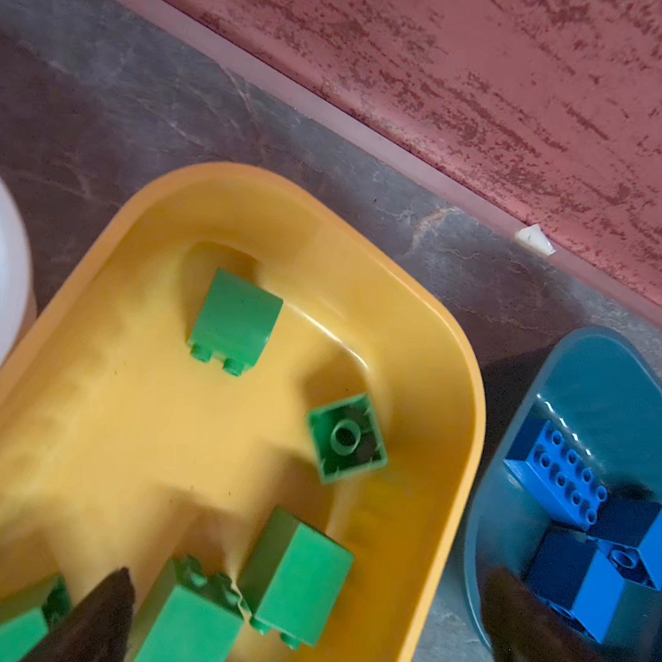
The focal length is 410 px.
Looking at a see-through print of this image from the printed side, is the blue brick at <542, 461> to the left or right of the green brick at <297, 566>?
right
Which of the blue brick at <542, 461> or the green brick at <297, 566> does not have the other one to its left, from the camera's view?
the green brick
